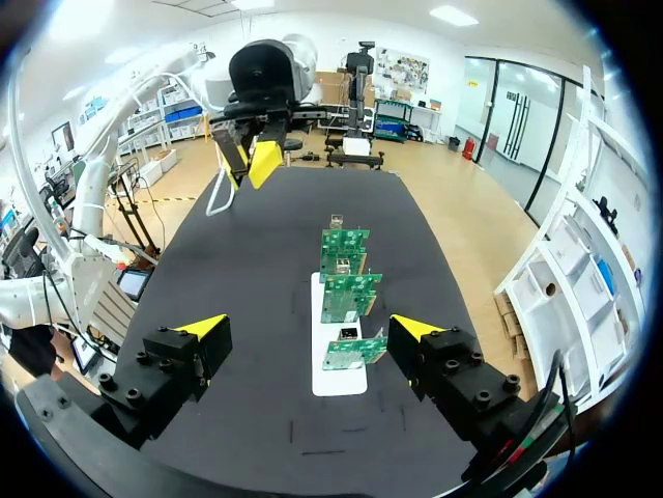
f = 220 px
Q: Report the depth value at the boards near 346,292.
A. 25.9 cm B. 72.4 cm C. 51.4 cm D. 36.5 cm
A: A.
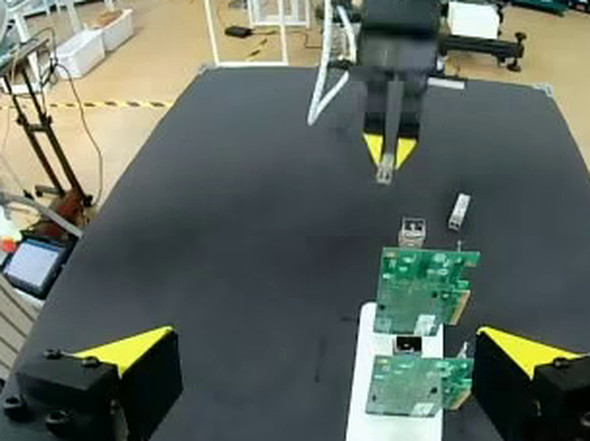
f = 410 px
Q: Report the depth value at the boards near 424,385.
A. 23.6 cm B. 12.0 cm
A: A.
